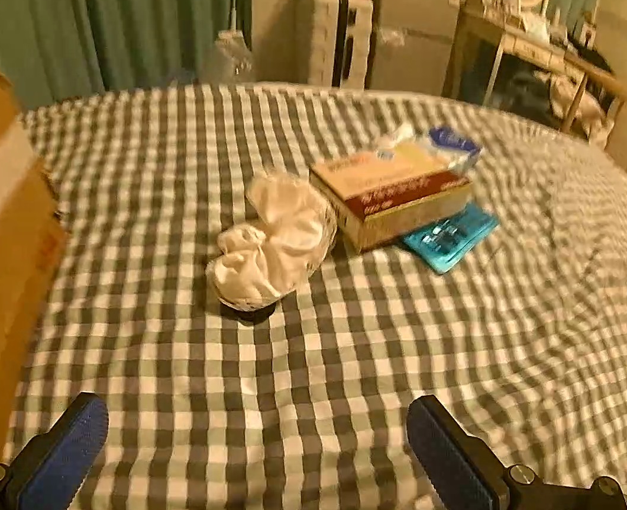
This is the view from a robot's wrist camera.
[request] camera to the point at (320, 322) distance pls
A rough figure will do.
[reply] Approximately 8 inches.
[request] Of the point at (503, 29) and the point at (39, 125), which has the smaller depth?
[reply] The point at (39, 125).
[request] ok so the point at (167, 429) and the point at (187, 281), which one is further away from the camera in this shot
[reply] The point at (187, 281).
[request] Depth ordering question: the point at (254, 0) in front of the point at (485, 221) relative to the camera? Return a boolean.
[reply] False
